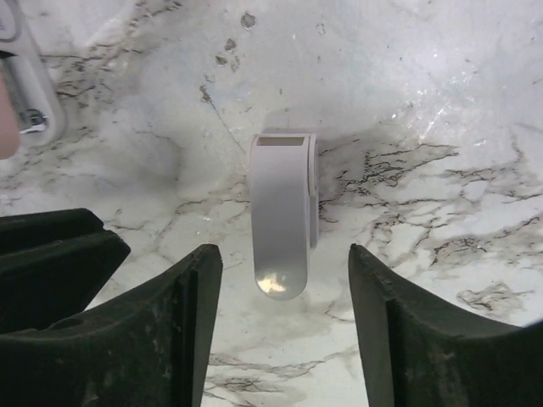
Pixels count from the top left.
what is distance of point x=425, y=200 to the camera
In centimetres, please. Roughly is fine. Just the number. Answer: 17
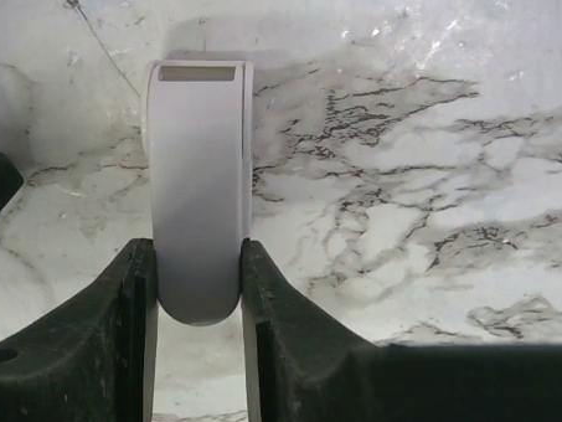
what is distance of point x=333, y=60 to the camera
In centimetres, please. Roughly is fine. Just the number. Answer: 14
